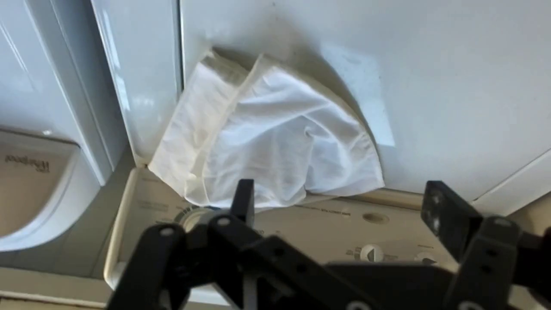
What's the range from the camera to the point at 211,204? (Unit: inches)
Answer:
The camera is 15.5 in from the point at 211,204.
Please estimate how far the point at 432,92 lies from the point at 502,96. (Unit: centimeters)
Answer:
The distance is about 8.1 cm.
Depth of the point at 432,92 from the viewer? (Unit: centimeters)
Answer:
37.5 cm, roughly.
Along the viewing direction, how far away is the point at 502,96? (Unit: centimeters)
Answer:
Its depth is about 37.2 cm.
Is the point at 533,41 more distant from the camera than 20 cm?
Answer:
Yes.
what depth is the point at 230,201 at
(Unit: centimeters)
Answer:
Around 40.8 cm.
